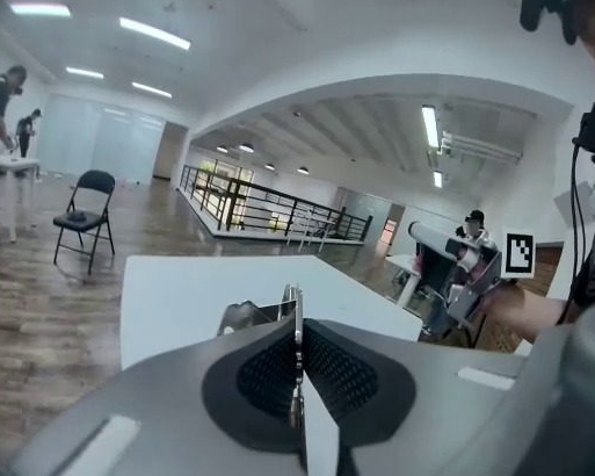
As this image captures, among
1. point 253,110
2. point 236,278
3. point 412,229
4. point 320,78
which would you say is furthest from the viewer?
point 253,110

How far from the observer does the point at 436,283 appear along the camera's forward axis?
0.758 ft

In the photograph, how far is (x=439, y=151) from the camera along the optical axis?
2.438 metres

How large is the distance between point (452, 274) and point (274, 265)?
58.8 cm

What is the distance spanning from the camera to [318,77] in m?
1.348

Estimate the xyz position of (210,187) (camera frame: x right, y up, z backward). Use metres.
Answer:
(-1.817, 1.045, -3.344)

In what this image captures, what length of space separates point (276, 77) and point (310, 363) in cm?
291.3

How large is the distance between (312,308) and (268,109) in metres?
2.612

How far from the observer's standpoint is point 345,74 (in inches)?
44.98

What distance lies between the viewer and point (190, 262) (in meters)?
0.505

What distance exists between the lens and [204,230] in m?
2.722

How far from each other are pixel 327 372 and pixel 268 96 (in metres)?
2.686

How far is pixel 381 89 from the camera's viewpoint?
1.082 meters

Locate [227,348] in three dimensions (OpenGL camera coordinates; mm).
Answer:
(-30, -48, -66)

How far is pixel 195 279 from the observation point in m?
0.443

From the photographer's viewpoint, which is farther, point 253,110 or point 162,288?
point 253,110

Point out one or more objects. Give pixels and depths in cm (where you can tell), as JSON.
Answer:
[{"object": "chair", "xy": [86, 215]}, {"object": "table", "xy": [183, 295], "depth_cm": 37.0}]

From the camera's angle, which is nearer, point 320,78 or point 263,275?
point 263,275
